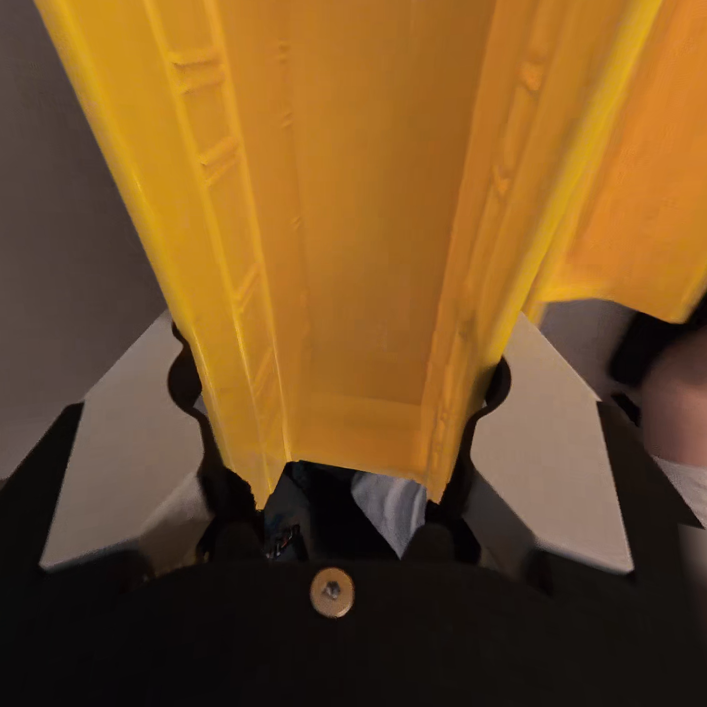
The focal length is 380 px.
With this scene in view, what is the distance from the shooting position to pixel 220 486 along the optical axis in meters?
0.080

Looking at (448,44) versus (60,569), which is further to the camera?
(448,44)

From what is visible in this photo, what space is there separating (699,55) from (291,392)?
298 millimetres

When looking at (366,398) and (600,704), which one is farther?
(366,398)

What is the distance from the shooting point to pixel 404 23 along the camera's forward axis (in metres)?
0.138

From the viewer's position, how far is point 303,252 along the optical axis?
0.205 meters

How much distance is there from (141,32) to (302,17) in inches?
3.64

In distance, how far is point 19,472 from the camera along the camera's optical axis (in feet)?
0.231

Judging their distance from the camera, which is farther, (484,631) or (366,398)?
(366,398)

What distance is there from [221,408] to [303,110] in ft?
0.440

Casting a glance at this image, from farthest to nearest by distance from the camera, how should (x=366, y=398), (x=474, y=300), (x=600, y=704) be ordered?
(x=366, y=398)
(x=474, y=300)
(x=600, y=704)

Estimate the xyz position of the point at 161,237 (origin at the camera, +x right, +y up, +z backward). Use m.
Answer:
(-0.049, 0.030, -0.093)

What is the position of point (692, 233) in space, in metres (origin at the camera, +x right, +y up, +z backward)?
(0.205, 0.074, -0.230)

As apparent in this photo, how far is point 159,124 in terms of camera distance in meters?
0.088

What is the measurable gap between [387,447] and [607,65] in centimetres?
22.3

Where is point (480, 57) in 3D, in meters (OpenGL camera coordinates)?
(0.048, 0.111, -0.135)

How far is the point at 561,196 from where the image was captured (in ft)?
0.232

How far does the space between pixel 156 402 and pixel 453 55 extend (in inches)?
6.31

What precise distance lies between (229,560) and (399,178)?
16.9 cm

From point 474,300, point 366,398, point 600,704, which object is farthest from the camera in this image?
point 366,398

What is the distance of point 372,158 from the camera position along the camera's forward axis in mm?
172

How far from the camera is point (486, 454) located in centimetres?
7.5

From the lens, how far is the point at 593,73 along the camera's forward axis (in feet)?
0.192
